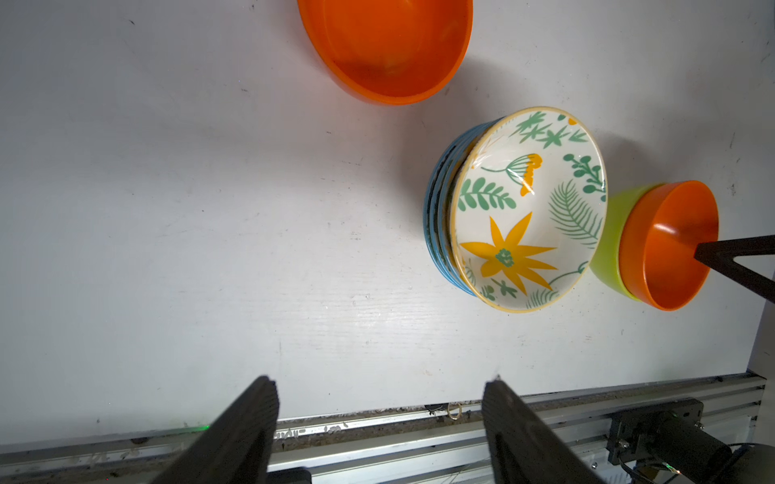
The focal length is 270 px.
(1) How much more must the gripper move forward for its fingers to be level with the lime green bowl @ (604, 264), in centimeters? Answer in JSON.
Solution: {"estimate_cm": 16.5}
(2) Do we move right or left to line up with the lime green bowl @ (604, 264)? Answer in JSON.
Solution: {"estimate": "right"}
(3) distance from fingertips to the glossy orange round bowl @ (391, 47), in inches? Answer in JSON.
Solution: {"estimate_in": 8.6}
